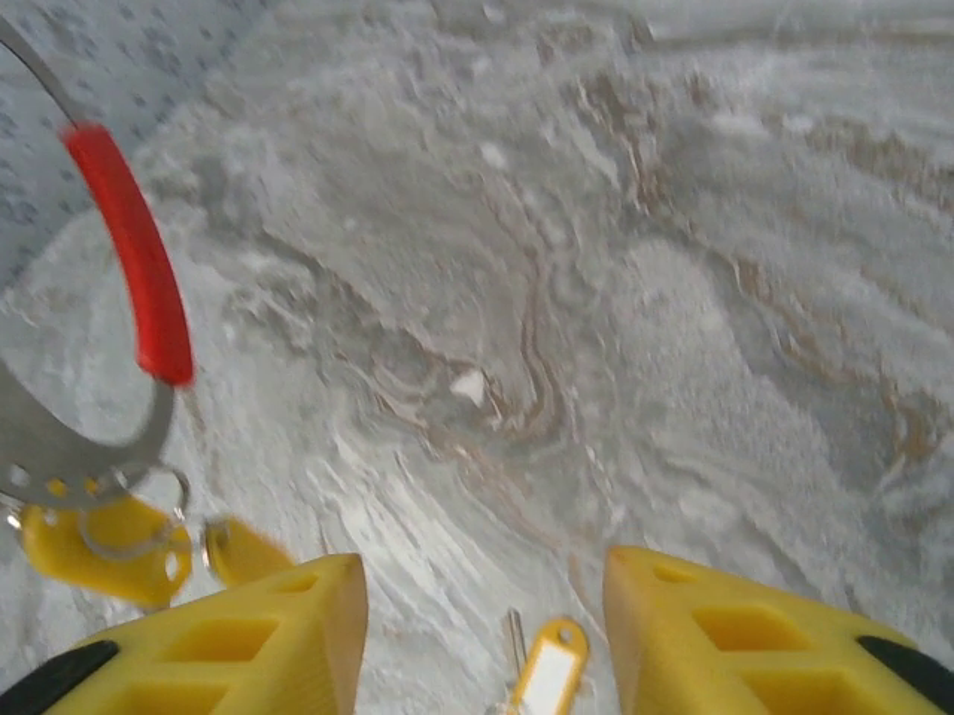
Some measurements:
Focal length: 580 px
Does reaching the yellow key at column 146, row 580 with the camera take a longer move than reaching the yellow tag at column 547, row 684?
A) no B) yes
A) no
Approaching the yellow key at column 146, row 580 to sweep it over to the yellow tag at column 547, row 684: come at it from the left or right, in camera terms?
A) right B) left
B) left
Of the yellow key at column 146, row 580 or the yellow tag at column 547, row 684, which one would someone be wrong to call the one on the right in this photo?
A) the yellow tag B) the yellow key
B) the yellow key
